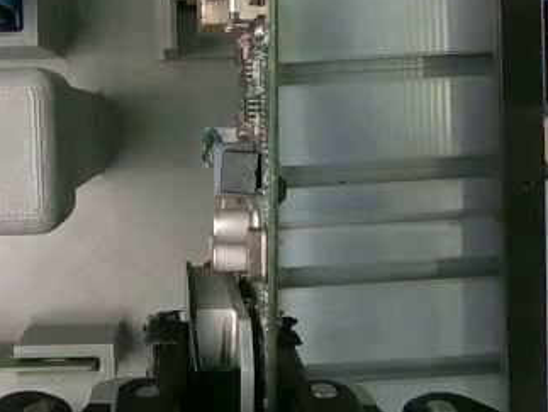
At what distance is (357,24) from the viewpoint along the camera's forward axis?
0.26m

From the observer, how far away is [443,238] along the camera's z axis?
272mm

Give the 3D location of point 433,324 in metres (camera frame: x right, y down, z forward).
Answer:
(0.061, 0.046, 0.276)

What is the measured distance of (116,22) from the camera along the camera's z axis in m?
0.24

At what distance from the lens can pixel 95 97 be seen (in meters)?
0.23

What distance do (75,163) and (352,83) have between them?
0.15 metres

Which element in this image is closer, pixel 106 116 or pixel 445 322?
pixel 106 116

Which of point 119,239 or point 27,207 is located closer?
point 27,207

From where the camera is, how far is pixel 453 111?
0.26 m

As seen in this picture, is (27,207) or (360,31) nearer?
(27,207)

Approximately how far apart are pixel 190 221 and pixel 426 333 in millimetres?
103

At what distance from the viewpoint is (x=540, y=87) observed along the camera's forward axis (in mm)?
252

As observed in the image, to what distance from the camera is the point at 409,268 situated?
0.894ft

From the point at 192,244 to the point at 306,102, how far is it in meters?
0.07

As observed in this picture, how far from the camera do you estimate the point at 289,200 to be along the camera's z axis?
0.865 ft

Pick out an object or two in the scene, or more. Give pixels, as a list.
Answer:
- gpu (260, 133)

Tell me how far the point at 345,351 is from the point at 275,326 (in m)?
0.15

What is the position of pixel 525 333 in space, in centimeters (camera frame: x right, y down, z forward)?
(9.2, 4.7, 26.6)
